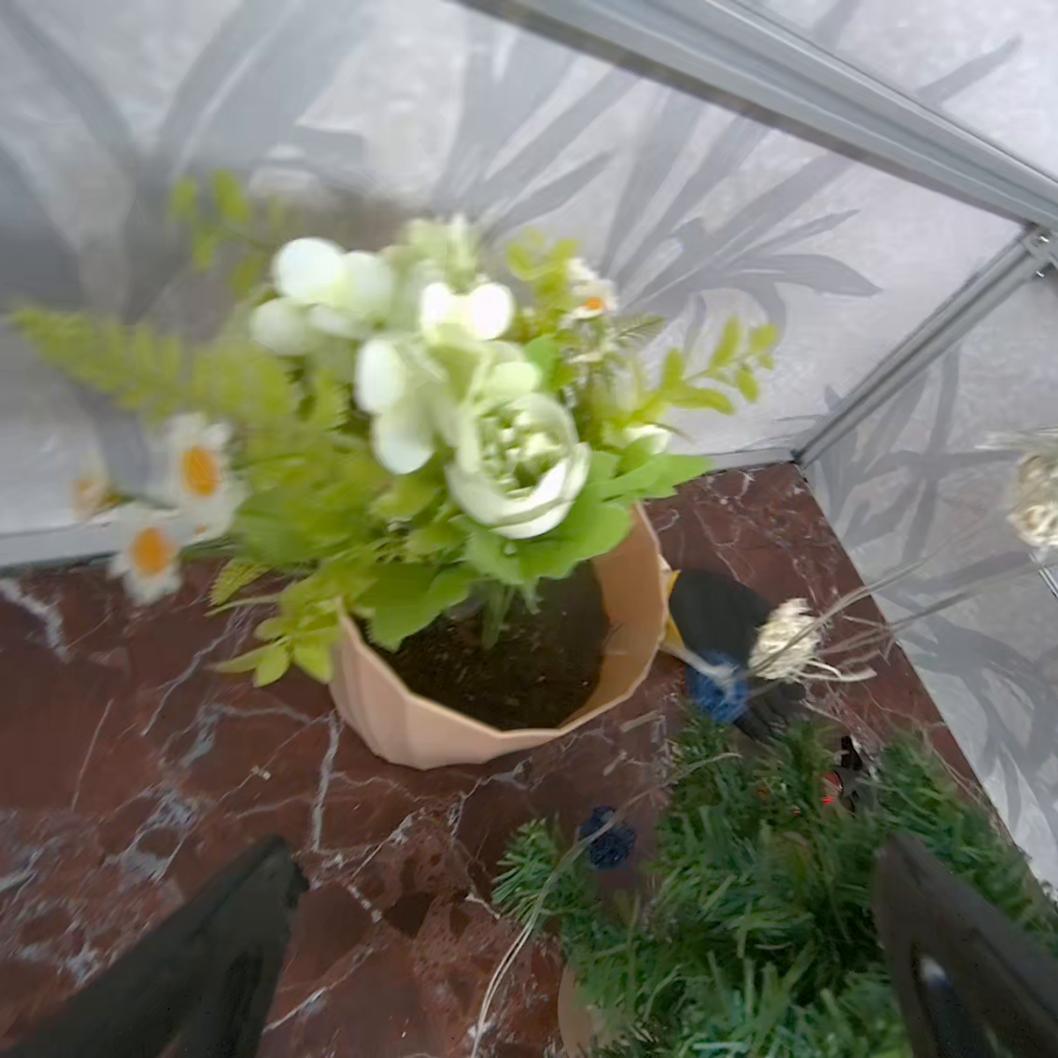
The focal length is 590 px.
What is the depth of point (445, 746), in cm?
31.6
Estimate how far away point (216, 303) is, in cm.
32.9
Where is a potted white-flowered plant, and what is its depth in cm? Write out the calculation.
Position in the image: (413, 431)
Edges: (255, 682), (440, 222)
Apparent span = √((440 - 255)² + (682 - 222)²) = 496 px
Actual span ≈ 17.6 cm
Distance = focal length · actual span / apparent span = 590 · 17.6 / 496 = 20.9 cm
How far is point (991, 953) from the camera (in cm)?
7.0
